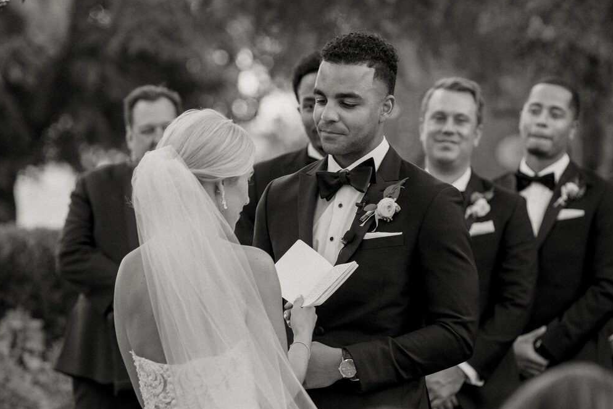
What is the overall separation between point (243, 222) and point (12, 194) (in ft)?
42.5

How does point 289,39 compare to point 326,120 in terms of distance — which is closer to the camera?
point 326,120

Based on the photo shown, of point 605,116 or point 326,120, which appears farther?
point 605,116

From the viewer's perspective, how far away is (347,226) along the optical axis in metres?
4.01

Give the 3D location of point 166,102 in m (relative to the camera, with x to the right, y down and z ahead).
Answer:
(-0.92, -0.67, 6.25)

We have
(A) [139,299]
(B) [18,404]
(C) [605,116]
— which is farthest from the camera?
(C) [605,116]

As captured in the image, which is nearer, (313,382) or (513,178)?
(313,382)

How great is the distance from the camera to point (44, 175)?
19.2 m

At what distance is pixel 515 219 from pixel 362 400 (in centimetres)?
193

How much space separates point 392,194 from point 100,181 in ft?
8.67

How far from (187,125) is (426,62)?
949cm

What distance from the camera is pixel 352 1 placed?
11.1 metres

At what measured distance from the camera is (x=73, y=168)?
17.4 metres

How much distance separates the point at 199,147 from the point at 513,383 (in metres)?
2.62

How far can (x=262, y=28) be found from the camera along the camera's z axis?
11432mm

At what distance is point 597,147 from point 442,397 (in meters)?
8.27

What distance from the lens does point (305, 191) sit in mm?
4126

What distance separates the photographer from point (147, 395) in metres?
3.54

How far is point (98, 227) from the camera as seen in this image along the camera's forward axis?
5.91m

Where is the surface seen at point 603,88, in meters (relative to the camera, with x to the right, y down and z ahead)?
(3.16, -1.23, 10.04)

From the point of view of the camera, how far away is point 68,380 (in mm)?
8326

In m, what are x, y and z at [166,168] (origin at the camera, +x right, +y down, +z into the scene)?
(-0.52, -0.13, 3.55)

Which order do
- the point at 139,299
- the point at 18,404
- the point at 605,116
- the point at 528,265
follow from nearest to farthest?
the point at 139,299
the point at 528,265
the point at 18,404
the point at 605,116
